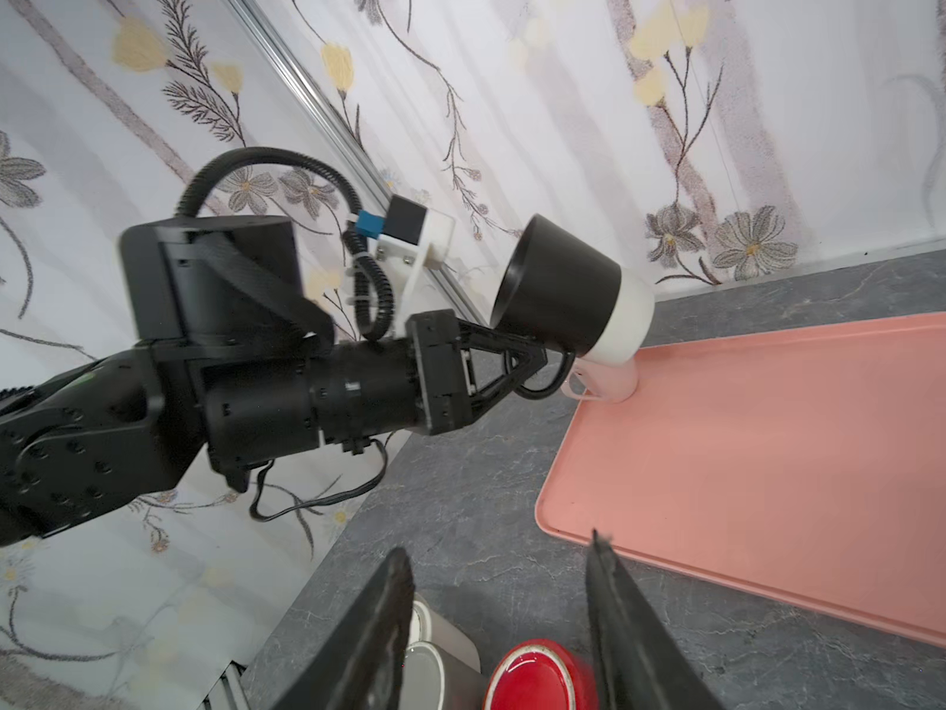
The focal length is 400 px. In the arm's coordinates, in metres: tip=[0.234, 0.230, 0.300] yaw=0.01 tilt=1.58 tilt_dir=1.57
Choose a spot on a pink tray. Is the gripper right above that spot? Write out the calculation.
Pink tray: pixel (821, 469)
Going straight down, the gripper lands: below the image
Error right in the image ≈ 0.140 m
Error up in the image ≈ 0.190 m
Image right, in the arm's axes = (cos(yaw), sin(yaw)) = (cos(0.01), sin(0.01)) = (1.000, 0.010)
Image up, in the arm's axes = (-sin(yaw), cos(yaw)) = (-0.010, 1.000)
Move = error right · image right + error up · image up = 0.140 · (1.000, 0.010) + 0.190 · (-0.010, 1.000) = (0.138, 0.191) m
Target = tip + move = (0.234, 0.230) + (0.138, 0.191) = (0.372, 0.421) m
Distance to move = √(0.138² + 0.191²) = 0.236 m
Lined up (within 0.02 m)? 0.236 ≥ 0.02, so no
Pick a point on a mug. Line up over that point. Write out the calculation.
Mug: pixel (608, 383)
Going straight down, the gripper lands: below the image
Error right in the image ≈ 0.019 m
Error up in the image ≈ 0.360 m
Image right, in the arm's axes = (cos(yaw), sin(yaw)) = (cos(0.01), sin(0.01)) = (1.000, 0.010)
Image up, in the arm's axes = (-sin(yaw), cos(yaw)) = (-0.010, 1.000)
Move = error right · image right + error up · image up = 0.019 · (1.000, 0.010) + 0.360 · (-0.010, 1.000) = (0.015, 0.360) m
Target = tip + move = (0.234, 0.230) + (0.015, 0.360) = (0.249, 0.590) m
Distance to move = √(0.015² + 0.360²) = 0.360 m
Already lined up (within 0.02 m)? 0.360 ≥ 0.02, so no
